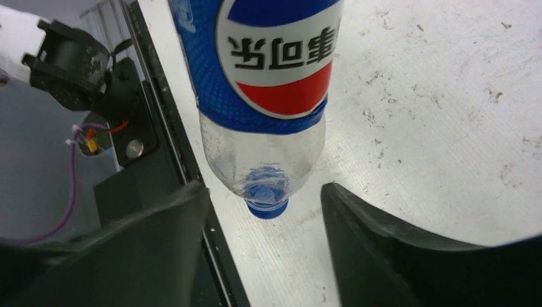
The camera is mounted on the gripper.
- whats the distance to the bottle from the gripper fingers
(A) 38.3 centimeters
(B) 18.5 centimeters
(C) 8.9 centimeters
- (C)
